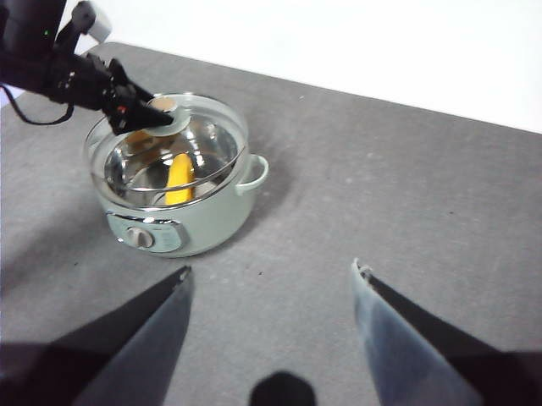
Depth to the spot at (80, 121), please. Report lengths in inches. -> 33.3 in.
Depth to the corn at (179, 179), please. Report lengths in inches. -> 24.5 in.
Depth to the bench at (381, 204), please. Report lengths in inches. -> 26.5 in.
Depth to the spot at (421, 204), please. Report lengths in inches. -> 26.4 in.
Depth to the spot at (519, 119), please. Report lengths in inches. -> 30.7 in.
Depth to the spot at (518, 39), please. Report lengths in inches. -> 26.6 in.
